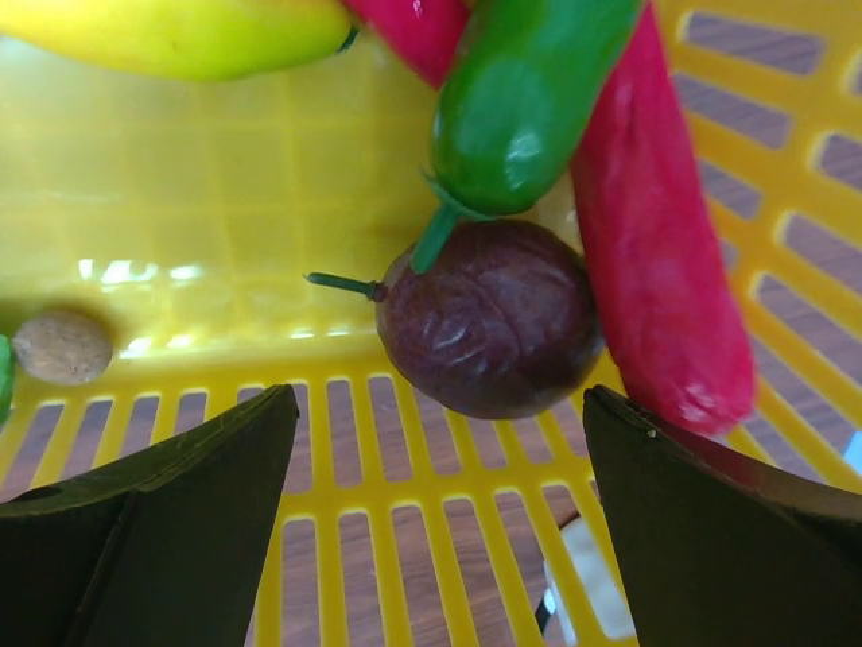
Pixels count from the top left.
Input: Which side of the banana at [178, 39] needs a block so the purple fruit at [492, 330] can't slide sideways into it, right or left, from the camera's view? Answer in JSON.
Output: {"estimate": "right"}
Input: Scanning the photo from top to bottom, do you reach the purple fruit at [492, 330] after the banana at [178, 39]? Answer in JSON.
Output: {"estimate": "yes"}
Input: If an outpainting tool extended the scene outward past the banana at [178, 39], away from the purple fruit at [492, 330], which border would grow, left or right? Answer in JSON.
Output: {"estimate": "left"}
